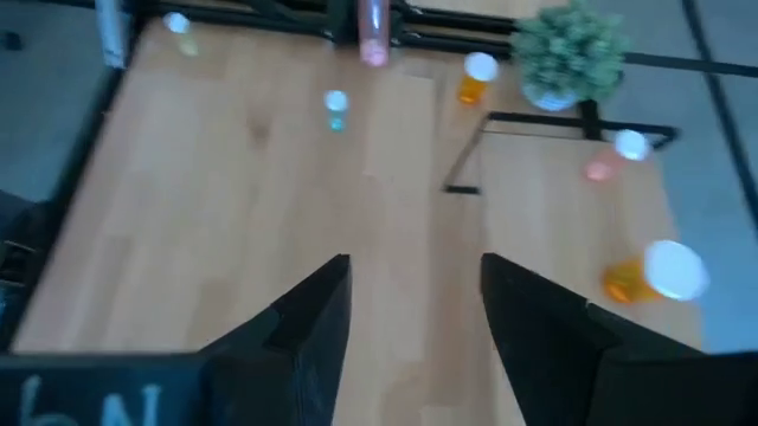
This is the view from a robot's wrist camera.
distance left right from fingers to the white cap at 675,268? Measure in inches. Use signs: + is left.
-8.7

Give me the side offset to the orange white-capped bottle at 630,149, measured from the fingertips. Measure in inches. Count left as positive.
-8.6

Is the white cap at 675,268 beyond where the jaws end up after a 4 inches advance along their pointing direction? (Y/N)
Y

